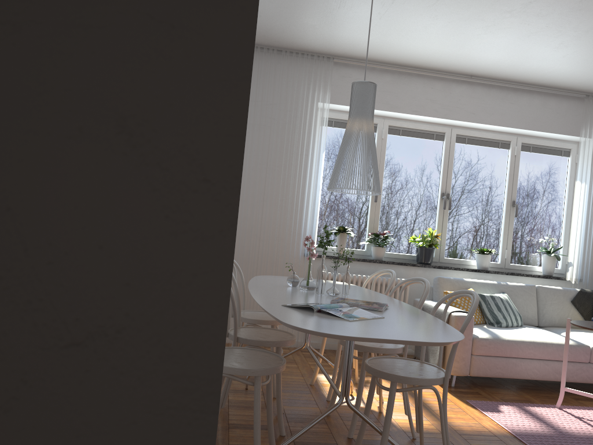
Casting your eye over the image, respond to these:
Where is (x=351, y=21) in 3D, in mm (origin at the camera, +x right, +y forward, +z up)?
(451, 4235, 1734)

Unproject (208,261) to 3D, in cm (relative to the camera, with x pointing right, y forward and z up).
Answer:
(-6, 33, -2)

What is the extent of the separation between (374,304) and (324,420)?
0.94m

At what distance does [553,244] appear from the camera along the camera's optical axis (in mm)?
5561

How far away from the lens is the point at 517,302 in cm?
499

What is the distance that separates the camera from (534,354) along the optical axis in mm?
4215

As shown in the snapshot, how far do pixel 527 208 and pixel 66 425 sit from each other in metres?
6.04

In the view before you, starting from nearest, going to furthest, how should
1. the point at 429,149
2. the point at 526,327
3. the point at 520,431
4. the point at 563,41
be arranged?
1. the point at 520,431
2. the point at 563,41
3. the point at 526,327
4. the point at 429,149

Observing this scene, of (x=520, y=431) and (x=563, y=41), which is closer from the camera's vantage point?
(x=520, y=431)

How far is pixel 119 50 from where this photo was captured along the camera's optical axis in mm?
320

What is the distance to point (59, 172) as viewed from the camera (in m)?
0.32

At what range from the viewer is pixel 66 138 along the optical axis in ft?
1.04

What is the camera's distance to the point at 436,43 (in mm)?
4516

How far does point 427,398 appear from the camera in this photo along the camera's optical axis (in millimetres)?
3805

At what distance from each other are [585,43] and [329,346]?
3.51 metres

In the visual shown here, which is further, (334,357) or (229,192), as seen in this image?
(334,357)

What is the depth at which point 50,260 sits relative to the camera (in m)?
0.32

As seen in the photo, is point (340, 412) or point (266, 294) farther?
point (340, 412)

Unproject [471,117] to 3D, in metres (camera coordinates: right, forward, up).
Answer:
(1.81, 5.33, 1.19)

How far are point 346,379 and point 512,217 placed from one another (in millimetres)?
3958

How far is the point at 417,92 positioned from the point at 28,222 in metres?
5.32

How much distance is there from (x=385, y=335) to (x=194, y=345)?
1.67 m

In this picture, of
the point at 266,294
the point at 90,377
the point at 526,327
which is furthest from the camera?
the point at 526,327
